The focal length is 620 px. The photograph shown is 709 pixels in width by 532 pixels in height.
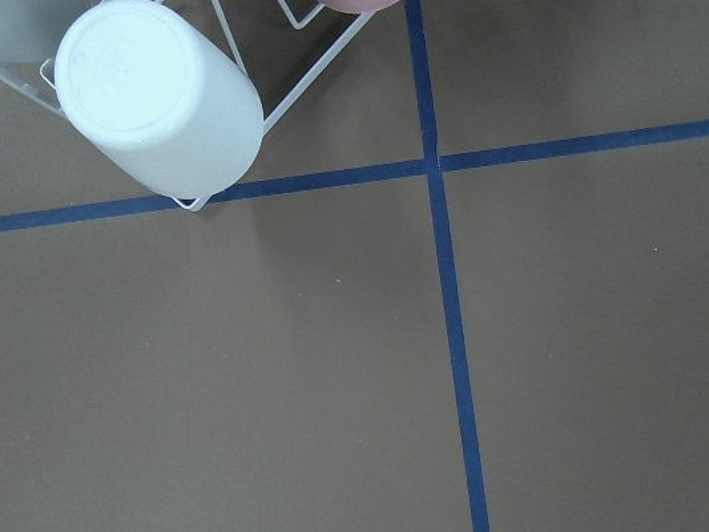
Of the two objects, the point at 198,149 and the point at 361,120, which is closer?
the point at 198,149

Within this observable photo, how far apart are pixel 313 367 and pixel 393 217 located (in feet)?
0.347

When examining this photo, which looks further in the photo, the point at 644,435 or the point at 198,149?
the point at 644,435

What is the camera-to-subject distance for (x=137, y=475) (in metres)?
0.385

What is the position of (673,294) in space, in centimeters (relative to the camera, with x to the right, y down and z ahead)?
(19.3, 1.7, 37.7)

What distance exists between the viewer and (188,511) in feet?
1.257

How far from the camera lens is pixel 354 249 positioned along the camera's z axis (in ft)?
1.263

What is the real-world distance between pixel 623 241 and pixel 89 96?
305 mm

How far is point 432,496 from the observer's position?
0.378 metres

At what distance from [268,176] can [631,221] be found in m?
0.224

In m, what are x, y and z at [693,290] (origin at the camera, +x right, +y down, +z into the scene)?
(0.204, 0.015, 0.377)

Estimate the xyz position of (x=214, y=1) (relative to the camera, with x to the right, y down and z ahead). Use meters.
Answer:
(-0.069, -0.129, 0.304)

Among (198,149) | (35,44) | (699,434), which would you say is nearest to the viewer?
(198,149)

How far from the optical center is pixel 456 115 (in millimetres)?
385

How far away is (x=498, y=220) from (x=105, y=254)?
247 mm

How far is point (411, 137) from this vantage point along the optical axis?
386 mm

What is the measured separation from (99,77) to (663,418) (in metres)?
0.355

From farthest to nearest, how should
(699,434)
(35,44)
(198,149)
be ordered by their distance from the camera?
(699,434), (35,44), (198,149)

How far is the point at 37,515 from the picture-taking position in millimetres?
386

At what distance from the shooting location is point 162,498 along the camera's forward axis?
15.12 inches

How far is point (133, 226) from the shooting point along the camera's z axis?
390 millimetres

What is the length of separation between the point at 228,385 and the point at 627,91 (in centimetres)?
30.5

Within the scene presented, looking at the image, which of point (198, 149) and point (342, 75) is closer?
point (198, 149)
